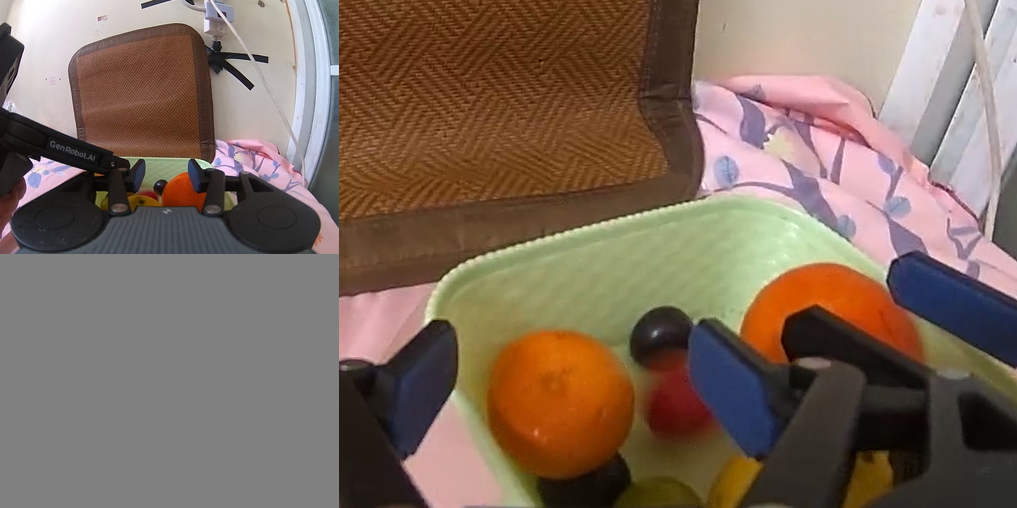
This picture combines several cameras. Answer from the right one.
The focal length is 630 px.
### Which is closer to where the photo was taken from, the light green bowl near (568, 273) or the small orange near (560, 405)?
small orange

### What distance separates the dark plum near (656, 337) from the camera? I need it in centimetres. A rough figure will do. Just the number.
23

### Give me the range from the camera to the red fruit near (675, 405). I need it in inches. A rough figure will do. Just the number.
8

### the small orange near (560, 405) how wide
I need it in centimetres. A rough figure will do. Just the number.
4

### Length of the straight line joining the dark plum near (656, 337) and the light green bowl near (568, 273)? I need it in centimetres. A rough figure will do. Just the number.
4

